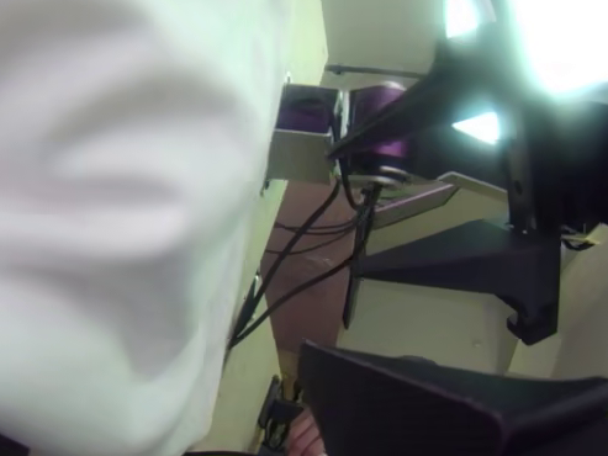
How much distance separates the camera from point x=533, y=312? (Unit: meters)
Roughly 0.177m from the viewpoint.

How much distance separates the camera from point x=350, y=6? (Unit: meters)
Roughly 1.583m from the viewpoint.

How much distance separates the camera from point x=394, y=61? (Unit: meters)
Roughly 1.676m from the viewpoint.

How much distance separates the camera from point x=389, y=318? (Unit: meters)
Roughly 2.867m from the viewpoint.

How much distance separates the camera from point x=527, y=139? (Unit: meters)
Roughly 0.155m from the viewpoint.

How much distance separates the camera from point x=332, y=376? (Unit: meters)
Roughly 0.094m from the viewpoint.

